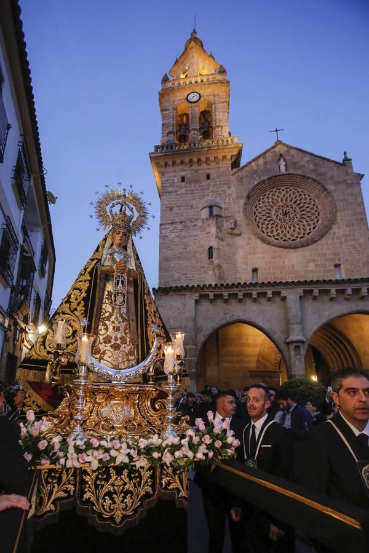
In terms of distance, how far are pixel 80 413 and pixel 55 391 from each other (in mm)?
1380

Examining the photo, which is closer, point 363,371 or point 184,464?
point 363,371

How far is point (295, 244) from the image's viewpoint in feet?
62.2

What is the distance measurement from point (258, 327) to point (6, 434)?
13.5 meters

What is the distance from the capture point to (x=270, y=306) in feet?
49.9

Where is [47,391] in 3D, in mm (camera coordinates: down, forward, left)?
(1457, 4344, 1729)

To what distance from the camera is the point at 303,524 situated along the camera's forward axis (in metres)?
1.68

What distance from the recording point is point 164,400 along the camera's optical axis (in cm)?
396

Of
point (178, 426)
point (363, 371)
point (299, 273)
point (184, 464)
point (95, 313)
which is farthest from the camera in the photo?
point (299, 273)

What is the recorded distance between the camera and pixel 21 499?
1.89 m

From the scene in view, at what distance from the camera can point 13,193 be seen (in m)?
11.1

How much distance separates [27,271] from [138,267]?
10.7m

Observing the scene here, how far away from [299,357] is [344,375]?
1277cm

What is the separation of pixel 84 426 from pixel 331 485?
2.34m

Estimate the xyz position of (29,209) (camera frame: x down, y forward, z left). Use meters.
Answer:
(-3.06, 15.61, 7.05)

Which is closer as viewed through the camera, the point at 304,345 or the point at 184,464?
the point at 184,464

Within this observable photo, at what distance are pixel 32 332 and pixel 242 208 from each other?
12778 mm

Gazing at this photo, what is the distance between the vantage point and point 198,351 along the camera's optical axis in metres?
14.7

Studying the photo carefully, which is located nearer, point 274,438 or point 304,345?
point 274,438

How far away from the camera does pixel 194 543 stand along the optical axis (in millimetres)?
3590

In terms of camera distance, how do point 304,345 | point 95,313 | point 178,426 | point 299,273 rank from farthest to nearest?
point 299,273 > point 304,345 > point 95,313 > point 178,426

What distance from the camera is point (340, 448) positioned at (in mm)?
2084

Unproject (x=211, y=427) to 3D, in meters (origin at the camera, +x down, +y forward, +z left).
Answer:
(1.50, 3.41, -0.27)
